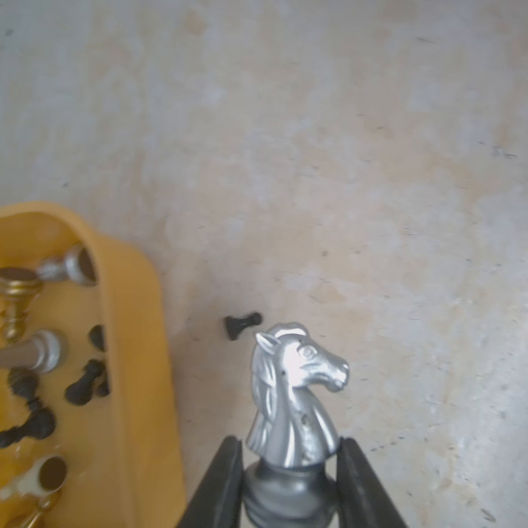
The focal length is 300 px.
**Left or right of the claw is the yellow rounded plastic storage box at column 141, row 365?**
The side of the gripper that the yellow rounded plastic storage box at column 141, row 365 is on is the left.

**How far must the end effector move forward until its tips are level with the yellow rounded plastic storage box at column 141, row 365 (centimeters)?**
Only counting the approach direction, the yellow rounded plastic storage box at column 141, row 365 is forward of the fingertip plane by 6.8 centimeters.

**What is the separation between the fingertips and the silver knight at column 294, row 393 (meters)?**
Right now, the silver knight at column 294, row 393 is 0.025 meters from the gripper tips.

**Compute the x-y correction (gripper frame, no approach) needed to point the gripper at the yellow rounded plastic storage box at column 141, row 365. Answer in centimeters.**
The alignment correction needed for the yellow rounded plastic storage box at column 141, row 365 in gripper coordinates is 7.9 centimeters to the left and 3.3 centimeters down.

